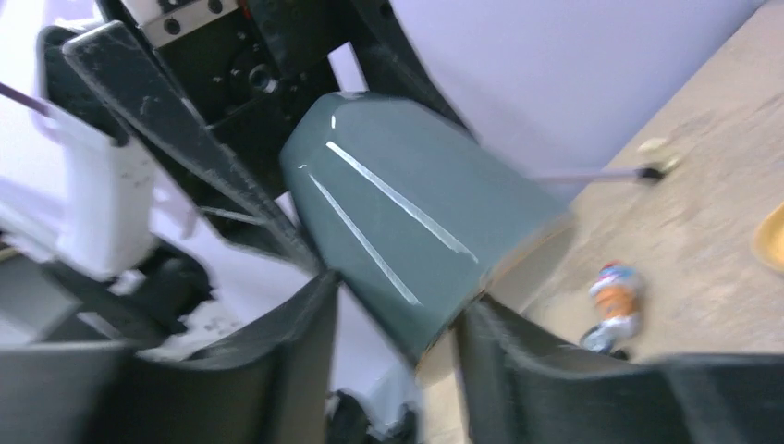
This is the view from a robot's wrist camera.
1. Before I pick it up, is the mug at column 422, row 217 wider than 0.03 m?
yes
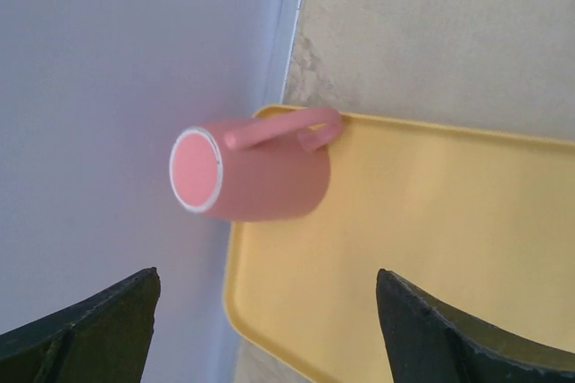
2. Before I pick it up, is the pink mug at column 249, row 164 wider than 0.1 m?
no
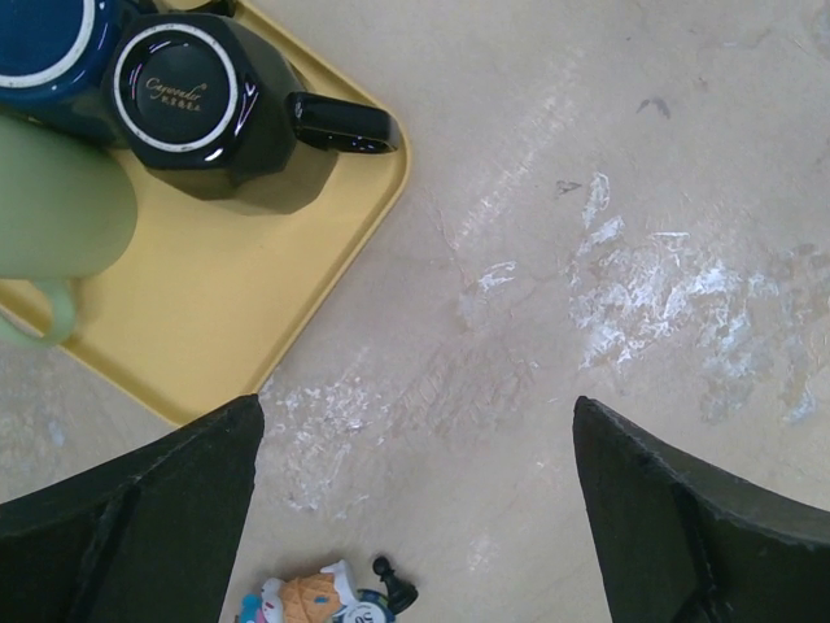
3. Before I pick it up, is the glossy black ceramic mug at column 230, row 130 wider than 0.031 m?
yes
